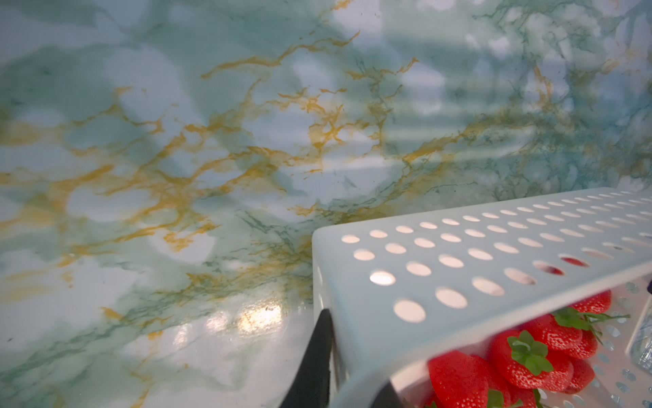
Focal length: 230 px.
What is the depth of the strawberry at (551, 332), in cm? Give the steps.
Actual size ~ 2.1 cm
Opposite edges: (545, 344), (557, 322)
Size in the image = sqrt((557 - 545)**2 + (344 - 322)**2) = 25 px
Depth = focal length * actual size / size in the image = 230 * 2.1 / 25 = 19.3 cm
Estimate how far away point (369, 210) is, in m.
0.14
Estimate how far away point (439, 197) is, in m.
0.16
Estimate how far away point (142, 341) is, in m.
0.12
